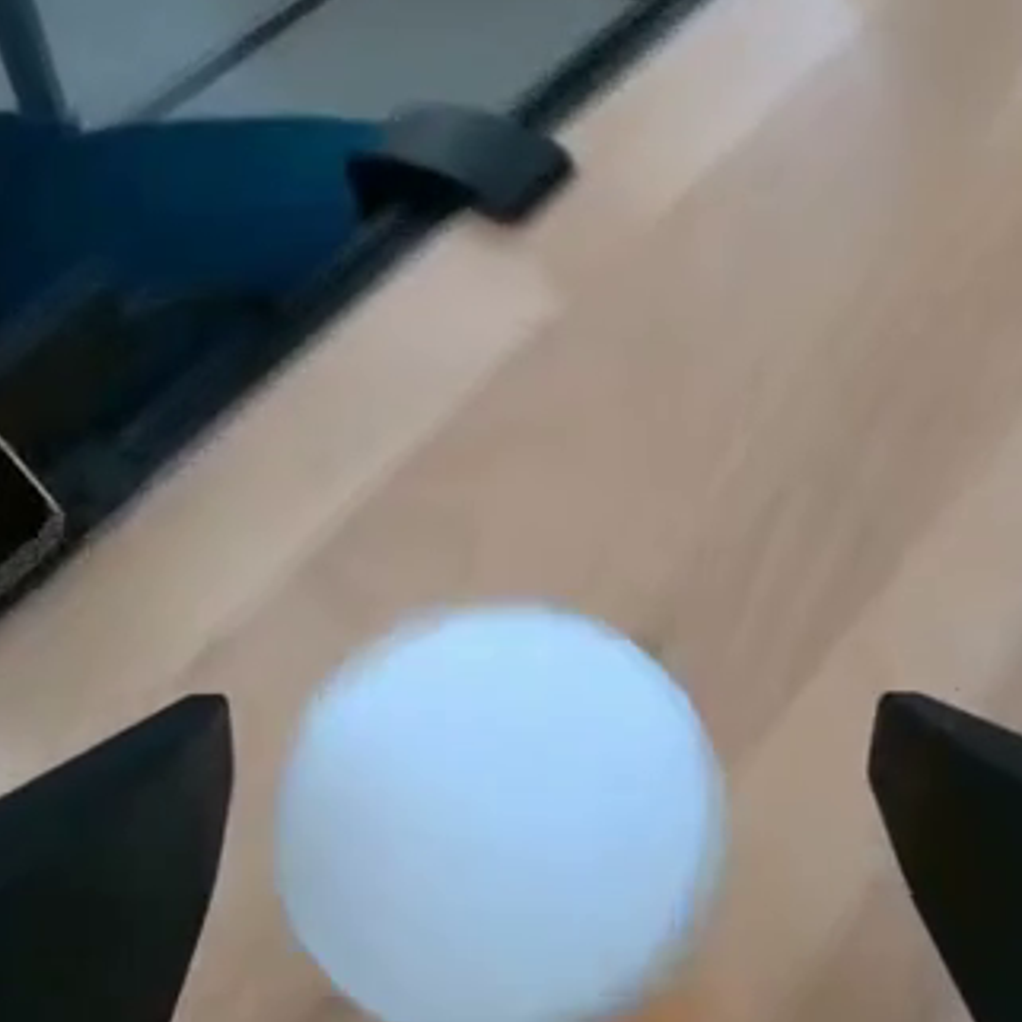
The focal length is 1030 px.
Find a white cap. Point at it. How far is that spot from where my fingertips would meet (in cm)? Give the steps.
Where the fingertips would meet: at (548, 734), depth ≈ 10.9 cm
White cap: at (498, 813), depth ≈ 10.0 cm
Ahead = object depth − fingertip depth = 10.0 − 10.9 = -0.9 cm
Right of the fingertips ≈ -0.6 cm
Down from the fingertips ≈ 0.6 cm
Distance = √(ahead² + right² + down²) = √((-0.9)² + (-0.6)² + 0.6²) = 1.2 cm
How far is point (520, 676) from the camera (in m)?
0.108
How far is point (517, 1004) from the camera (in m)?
0.092
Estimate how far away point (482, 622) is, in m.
0.114
